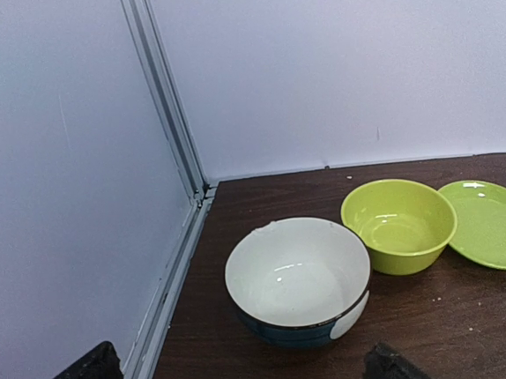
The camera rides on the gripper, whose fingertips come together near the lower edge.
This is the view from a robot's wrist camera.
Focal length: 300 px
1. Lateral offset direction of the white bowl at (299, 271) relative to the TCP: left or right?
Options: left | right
right
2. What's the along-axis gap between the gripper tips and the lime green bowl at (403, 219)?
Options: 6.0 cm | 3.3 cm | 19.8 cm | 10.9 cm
19.8 cm
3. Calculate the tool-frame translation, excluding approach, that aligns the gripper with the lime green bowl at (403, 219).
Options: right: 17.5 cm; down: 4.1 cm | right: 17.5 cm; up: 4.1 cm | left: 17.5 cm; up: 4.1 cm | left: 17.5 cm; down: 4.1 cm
right: 17.5 cm; down: 4.1 cm
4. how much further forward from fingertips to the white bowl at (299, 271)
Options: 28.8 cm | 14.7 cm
14.7 cm
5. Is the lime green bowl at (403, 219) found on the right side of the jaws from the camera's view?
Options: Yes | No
Yes
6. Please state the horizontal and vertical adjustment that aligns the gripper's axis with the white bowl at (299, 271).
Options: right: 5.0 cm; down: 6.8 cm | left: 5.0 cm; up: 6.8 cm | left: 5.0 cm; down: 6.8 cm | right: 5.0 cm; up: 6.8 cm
right: 5.0 cm; down: 6.8 cm
